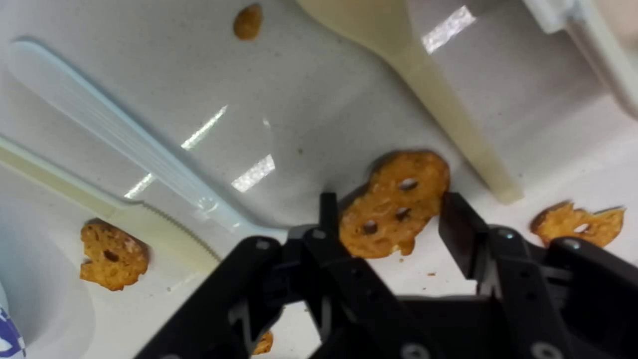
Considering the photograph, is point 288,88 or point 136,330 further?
point 136,330

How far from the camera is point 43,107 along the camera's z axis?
14.7cm

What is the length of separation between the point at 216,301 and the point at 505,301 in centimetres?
6.9

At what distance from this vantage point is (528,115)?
151mm

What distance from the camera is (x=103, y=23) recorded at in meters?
0.133

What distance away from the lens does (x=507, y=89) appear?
0.146 metres

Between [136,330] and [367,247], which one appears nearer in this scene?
[367,247]

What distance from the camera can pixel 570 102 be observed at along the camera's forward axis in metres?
0.149

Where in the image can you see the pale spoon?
[438, 105]

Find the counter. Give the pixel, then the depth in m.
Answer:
(279, 125), 0.152 m

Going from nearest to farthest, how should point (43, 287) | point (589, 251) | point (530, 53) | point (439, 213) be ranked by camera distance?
point (589, 251) → point (530, 53) → point (439, 213) → point (43, 287)

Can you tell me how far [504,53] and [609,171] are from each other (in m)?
0.078

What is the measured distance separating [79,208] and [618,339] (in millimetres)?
207

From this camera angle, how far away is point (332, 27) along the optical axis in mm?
134

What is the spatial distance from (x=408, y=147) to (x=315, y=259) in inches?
2.86

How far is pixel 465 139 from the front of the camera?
155mm

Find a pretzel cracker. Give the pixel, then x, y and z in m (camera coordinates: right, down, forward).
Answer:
[391, 202], at (0.031, 0.009, 0.160)

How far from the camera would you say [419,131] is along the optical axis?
15.4 centimetres

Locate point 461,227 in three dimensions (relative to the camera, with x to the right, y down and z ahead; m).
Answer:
(0.054, 0.018, 0.143)

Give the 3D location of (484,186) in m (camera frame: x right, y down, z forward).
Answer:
(0.074, 0.003, 0.167)
